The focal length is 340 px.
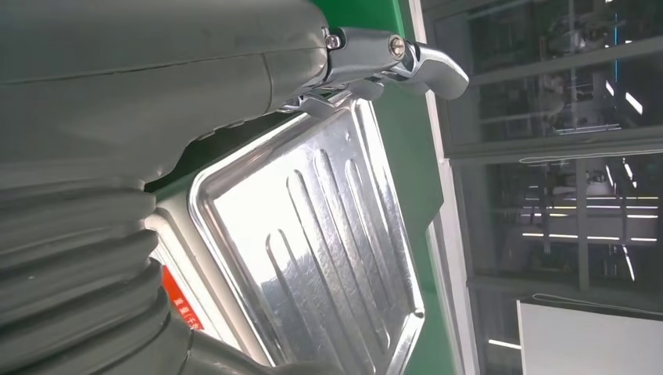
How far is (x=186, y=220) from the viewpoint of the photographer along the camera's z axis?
0.560 feet
